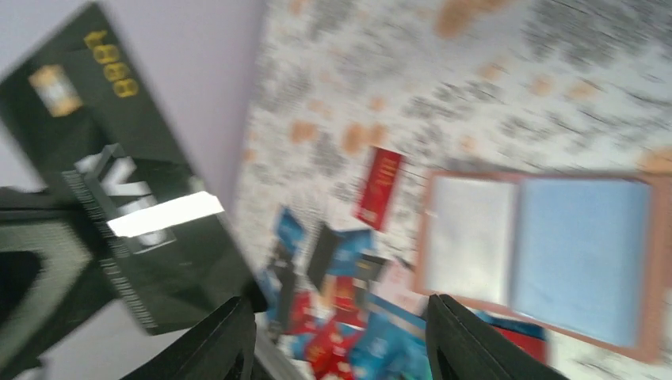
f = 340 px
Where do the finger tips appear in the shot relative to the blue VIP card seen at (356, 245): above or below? below
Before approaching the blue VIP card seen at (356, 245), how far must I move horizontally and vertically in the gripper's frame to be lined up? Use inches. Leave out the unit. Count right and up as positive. 0.5, -6.0
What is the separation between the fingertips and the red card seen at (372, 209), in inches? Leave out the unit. 11.3
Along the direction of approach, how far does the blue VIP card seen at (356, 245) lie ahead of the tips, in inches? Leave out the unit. 10.2
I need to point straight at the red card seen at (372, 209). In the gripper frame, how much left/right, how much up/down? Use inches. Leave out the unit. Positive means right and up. 1.2, -4.2
